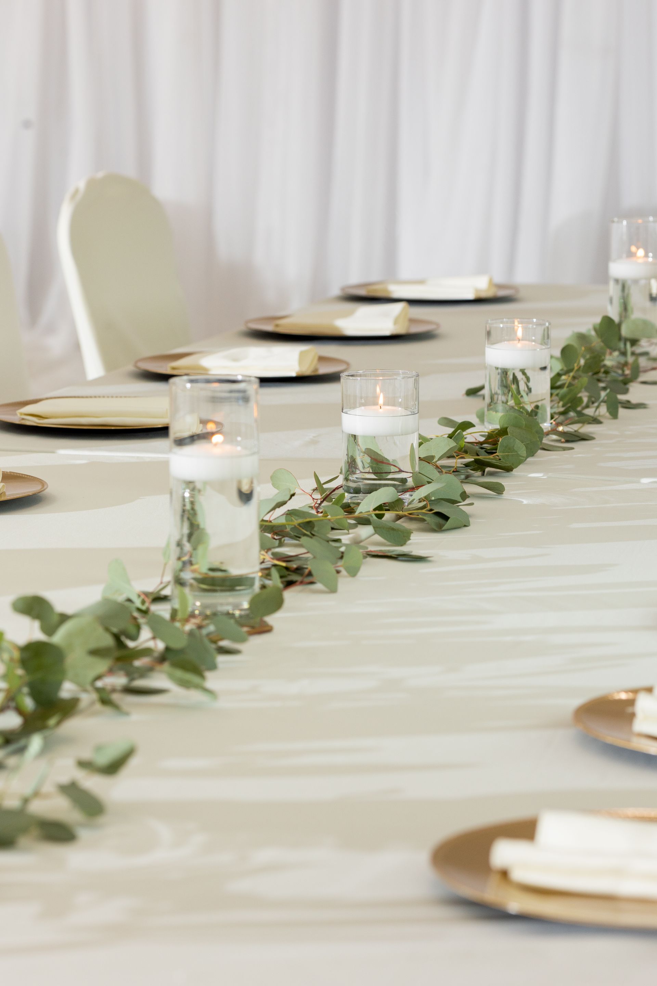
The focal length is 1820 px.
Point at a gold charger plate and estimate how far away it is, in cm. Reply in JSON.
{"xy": [167, 358], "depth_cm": 287.7}
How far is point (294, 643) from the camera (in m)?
1.734
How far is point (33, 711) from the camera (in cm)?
156.2
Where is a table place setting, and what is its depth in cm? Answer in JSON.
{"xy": [246, 363], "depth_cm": 276.0}
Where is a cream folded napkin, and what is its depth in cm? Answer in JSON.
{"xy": [99, 412], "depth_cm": 240.4}
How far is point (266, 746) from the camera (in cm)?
157.3
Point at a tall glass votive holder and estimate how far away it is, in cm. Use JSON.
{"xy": [214, 491], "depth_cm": 175.8}
